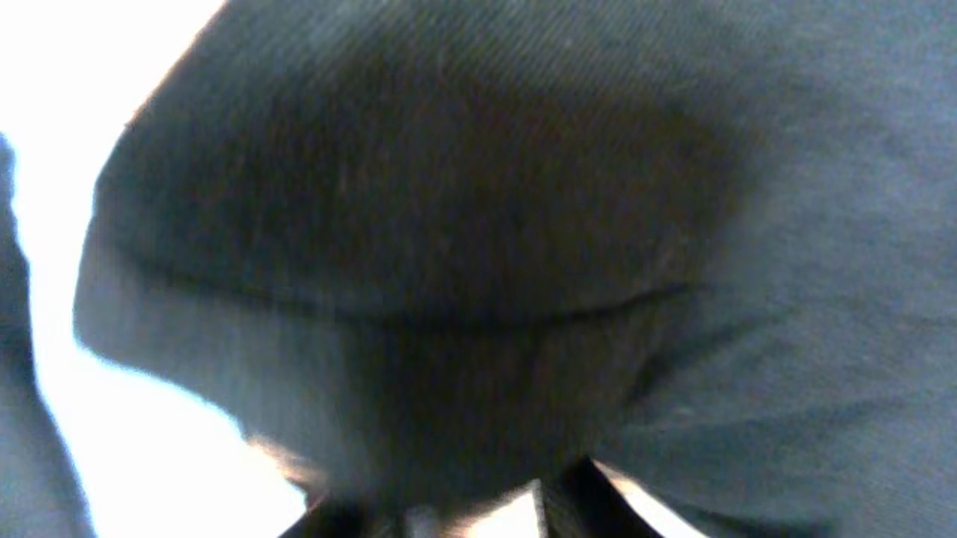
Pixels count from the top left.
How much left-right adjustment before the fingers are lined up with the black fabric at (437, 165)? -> left 0.9 cm
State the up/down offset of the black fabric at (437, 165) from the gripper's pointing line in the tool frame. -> up 4.5 cm
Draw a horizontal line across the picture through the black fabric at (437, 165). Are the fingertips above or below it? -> below
